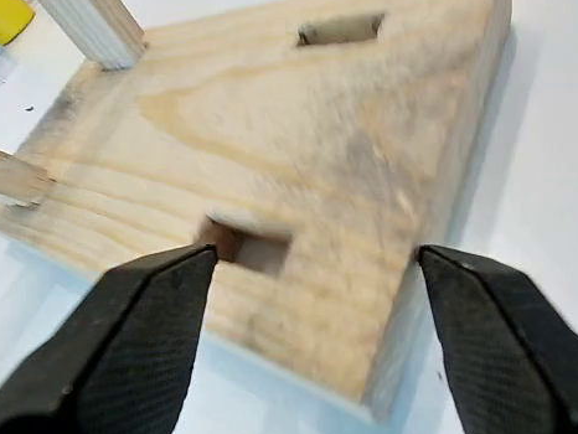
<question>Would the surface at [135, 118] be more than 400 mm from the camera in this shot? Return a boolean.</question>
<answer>False</answer>
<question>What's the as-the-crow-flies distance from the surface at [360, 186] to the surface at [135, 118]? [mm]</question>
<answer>Roughly 135 mm</answer>
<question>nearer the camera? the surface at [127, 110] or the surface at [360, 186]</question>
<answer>The surface at [360, 186]</answer>
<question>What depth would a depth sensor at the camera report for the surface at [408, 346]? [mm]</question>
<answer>Roughly 101 mm</answer>
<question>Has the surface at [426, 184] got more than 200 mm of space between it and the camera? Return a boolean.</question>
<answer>False</answer>
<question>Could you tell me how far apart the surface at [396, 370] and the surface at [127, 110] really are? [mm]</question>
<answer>Roughly 182 mm</answer>
